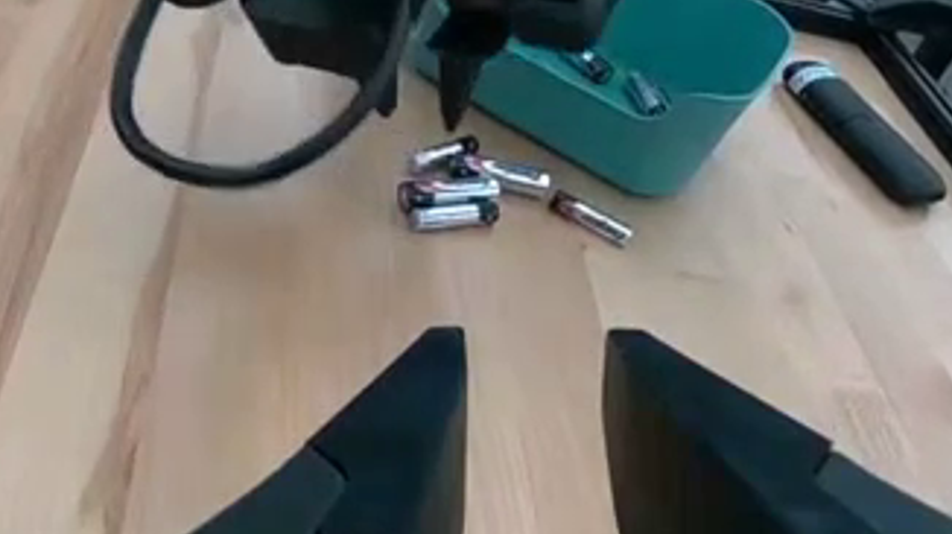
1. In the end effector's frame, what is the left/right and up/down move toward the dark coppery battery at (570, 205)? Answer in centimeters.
In the gripper's own frame, pointing the fingers straight at the dark coppery battery at (570, 205) calls for a shift of 4.9 centimeters right and 11.6 centimeters down.
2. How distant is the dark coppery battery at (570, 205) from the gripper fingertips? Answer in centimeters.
The dark coppery battery at (570, 205) is 36.7 centimeters away.
